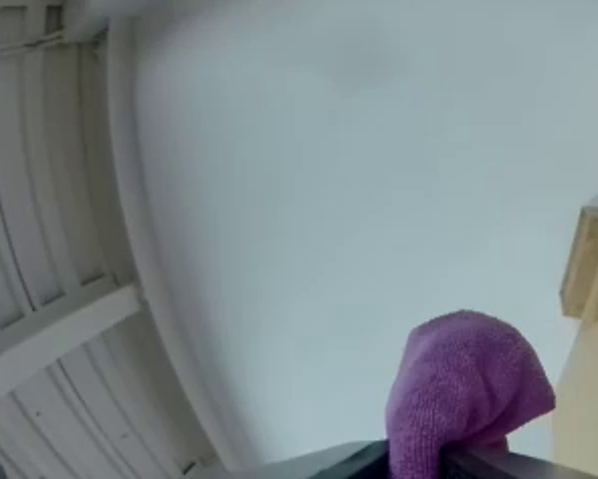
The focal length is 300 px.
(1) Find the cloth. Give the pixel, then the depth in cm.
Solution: [455, 391], 8.1 cm
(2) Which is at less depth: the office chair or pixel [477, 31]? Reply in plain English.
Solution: The camera can't see the office chair from here.
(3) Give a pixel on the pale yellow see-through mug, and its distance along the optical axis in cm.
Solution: I can't find the pale yellow see-through mug in this picture.
